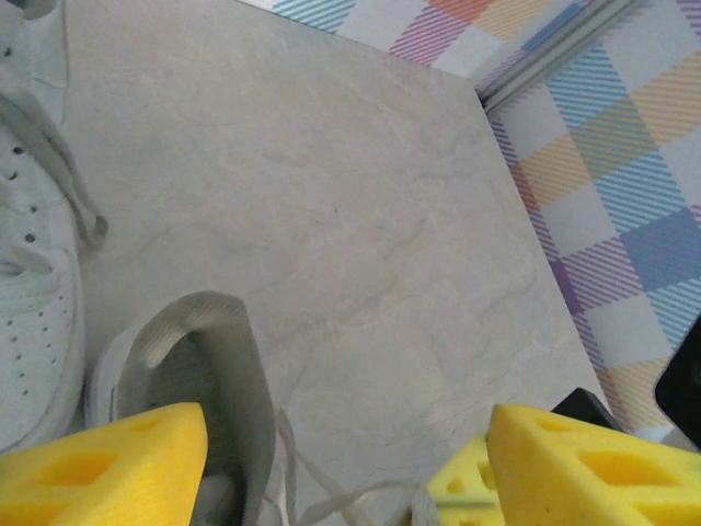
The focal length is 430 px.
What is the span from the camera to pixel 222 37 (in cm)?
40.0

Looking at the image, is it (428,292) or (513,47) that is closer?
(428,292)

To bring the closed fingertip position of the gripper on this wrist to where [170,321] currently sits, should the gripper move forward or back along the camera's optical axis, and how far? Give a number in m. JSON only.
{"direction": "forward", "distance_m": 0.078}

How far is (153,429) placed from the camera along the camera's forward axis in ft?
0.258

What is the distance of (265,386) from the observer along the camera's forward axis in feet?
0.675

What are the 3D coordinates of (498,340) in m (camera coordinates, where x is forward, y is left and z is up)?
(0.476, -0.172, -0.084)

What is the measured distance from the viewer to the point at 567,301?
2.198ft

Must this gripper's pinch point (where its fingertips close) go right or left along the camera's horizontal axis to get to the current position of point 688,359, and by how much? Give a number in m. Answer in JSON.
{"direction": "right", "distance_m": 0.107}

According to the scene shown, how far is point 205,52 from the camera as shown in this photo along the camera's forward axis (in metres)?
0.381

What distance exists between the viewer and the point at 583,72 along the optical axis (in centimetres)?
63.5

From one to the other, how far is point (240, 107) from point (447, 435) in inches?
13.55

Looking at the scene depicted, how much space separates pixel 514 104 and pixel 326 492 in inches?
26.40

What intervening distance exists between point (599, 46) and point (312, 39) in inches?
17.01

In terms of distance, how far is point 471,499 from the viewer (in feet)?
0.381

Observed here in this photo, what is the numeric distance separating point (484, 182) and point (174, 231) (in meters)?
0.435

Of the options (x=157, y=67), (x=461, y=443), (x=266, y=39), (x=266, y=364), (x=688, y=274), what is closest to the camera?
(x=266, y=364)

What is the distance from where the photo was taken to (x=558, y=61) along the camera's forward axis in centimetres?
64.9

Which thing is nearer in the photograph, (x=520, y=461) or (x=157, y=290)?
(x=520, y=461)

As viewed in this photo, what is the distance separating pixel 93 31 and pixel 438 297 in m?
0.377

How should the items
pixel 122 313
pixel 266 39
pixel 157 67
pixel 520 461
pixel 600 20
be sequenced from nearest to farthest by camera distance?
pixel 520 461
pixel 122 313
pixel 157 67
pixel 266 39
pixel 600 20

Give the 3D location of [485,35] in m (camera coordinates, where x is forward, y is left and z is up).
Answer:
(0.596, -0.198, 0.320)

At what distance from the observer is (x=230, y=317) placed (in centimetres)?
18.7

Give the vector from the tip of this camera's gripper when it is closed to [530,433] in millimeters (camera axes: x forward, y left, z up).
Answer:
(-17, -32, 5)

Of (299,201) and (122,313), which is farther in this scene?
(299,201)

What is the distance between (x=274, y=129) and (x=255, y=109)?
2.5cm

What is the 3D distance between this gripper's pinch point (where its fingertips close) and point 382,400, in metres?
0.274

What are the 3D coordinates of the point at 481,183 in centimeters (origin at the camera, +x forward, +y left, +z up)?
(58.3, -18.6, 11.0)
